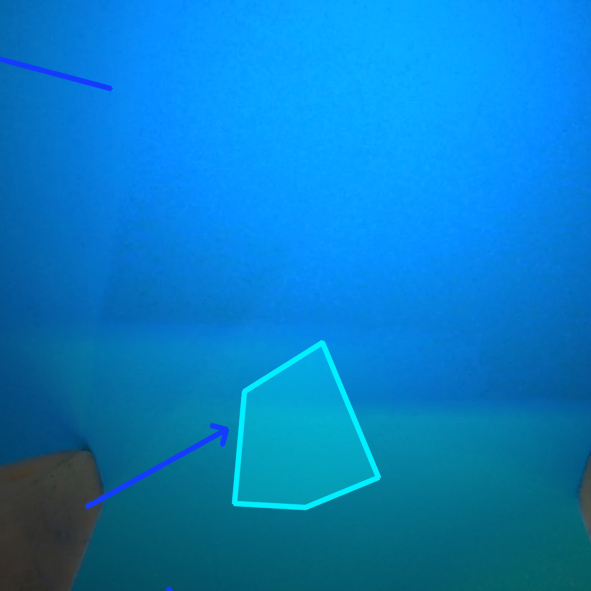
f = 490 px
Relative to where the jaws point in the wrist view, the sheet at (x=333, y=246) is 0.04 m up.
